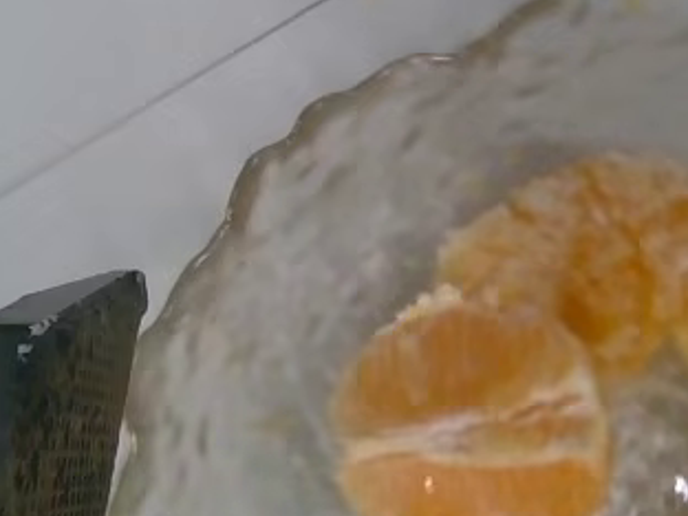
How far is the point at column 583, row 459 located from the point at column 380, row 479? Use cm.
4.3 cm
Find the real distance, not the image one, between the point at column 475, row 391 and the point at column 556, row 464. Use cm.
2.3 cm
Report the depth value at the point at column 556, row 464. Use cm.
18.3 cm
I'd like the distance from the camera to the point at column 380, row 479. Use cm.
18.9 cm
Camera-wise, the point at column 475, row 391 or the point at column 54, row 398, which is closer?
the point at column 54, row 398
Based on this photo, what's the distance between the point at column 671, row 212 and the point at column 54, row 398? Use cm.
14.4 cm
